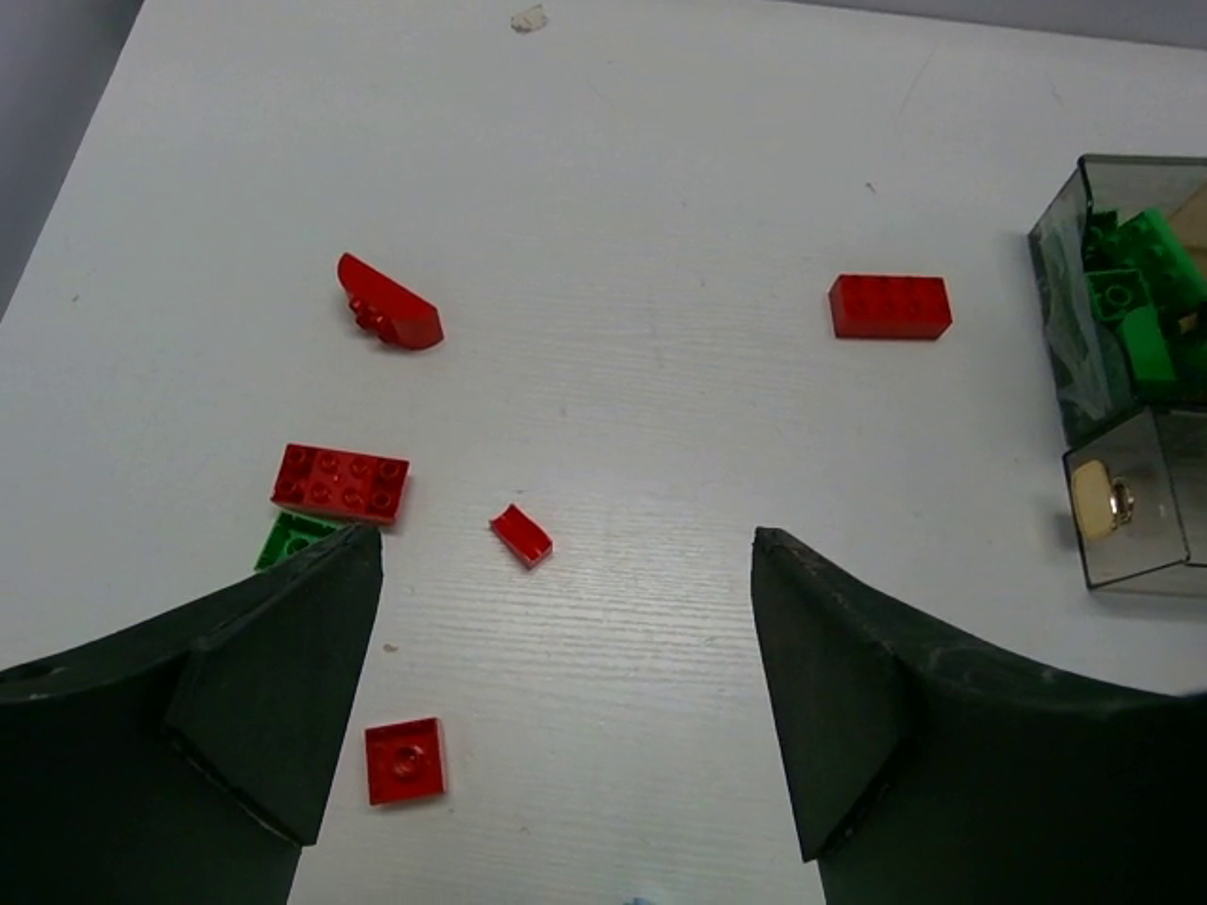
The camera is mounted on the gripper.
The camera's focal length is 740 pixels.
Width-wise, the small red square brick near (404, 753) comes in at 0.031 m.
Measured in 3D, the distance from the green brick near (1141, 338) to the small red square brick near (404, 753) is 0.420 m.
